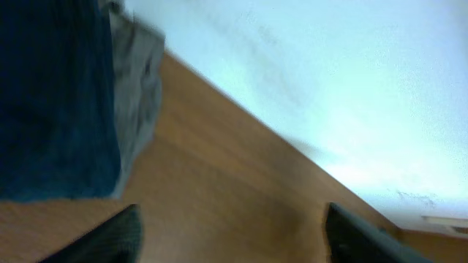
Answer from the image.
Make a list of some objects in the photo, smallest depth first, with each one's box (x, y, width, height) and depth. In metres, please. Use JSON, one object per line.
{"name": "dark blue cloth", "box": [0, 0, 120, 202], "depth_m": 0.254}
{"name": "gray cloth", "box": [109, 12, 55, 186], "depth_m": 0.351}

